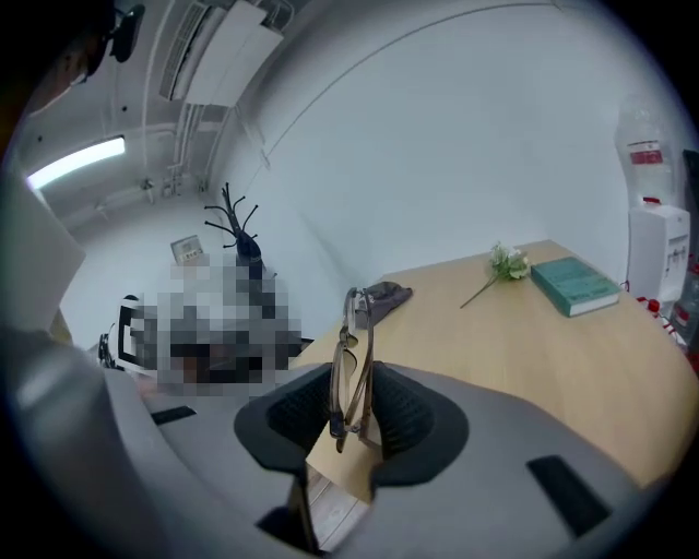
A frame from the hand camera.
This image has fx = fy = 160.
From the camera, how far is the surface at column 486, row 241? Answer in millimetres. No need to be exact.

It's about 785 mm away.

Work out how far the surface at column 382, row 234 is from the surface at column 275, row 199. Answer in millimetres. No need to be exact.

My estimate is 1259 mm.

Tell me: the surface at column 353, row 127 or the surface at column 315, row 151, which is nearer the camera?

It looks like the surface at column 353, row 127 is nearer.

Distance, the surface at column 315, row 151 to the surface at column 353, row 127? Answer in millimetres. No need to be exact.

It's about 381 mm.

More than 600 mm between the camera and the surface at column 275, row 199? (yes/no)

yes

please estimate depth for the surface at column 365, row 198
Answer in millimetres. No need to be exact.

The surface at column 365, row 198 sits about 1086 mm away.

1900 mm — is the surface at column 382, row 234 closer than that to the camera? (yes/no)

yes

